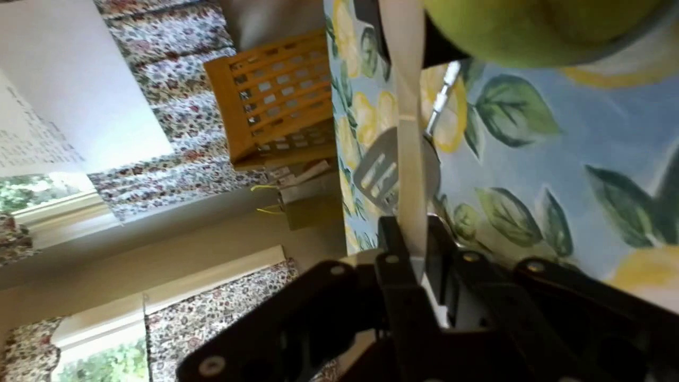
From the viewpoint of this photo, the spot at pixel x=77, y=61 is 120 cm away.
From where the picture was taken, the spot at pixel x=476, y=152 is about 23 cm away.
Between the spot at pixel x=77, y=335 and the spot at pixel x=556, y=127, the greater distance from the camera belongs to the spot at pixel x=77, y=335.
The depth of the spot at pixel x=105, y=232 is 166 cm.
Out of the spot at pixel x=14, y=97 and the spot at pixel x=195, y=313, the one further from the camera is the spot at pixel x=195, y=313.
